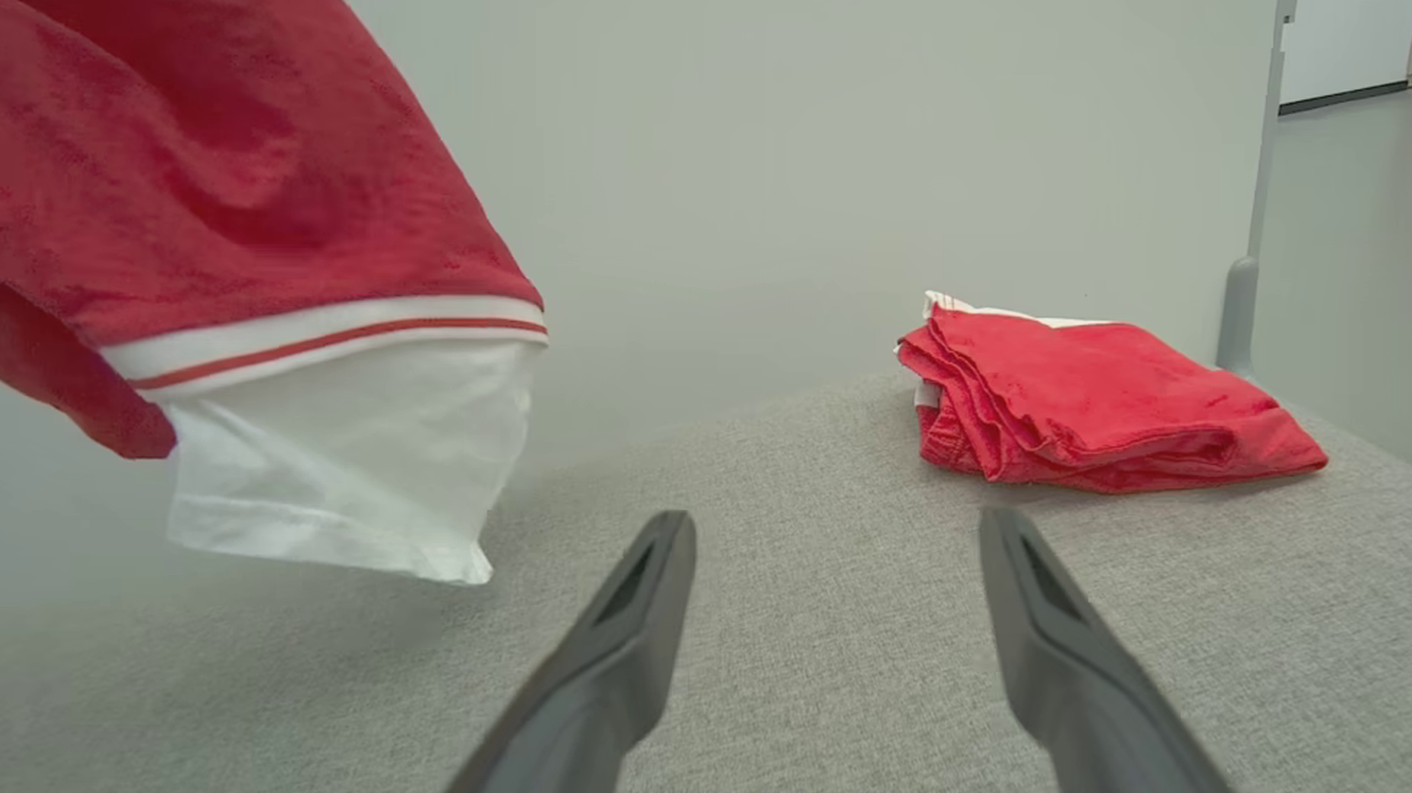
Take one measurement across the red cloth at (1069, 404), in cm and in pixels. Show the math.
True size ≈ 14.9 cm
Edge pixels: (942, 393), (1297, 424)
Apparent size = √((1297 − 942)² + (424 − 393)²) = 356 px
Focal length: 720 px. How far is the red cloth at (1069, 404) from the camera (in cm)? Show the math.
Distance = focal length × true size ÷ apparent size = 720 × 14.9 ÷ 356 = 30.1 cm
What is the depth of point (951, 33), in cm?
68.7
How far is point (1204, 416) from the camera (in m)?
0.301
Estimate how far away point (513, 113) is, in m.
0.630
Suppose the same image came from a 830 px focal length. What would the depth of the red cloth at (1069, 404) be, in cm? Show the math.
Distance = focal length × true size ÷ apparent size = 830 × 14.9 ÷ 356 = 34.7 cm
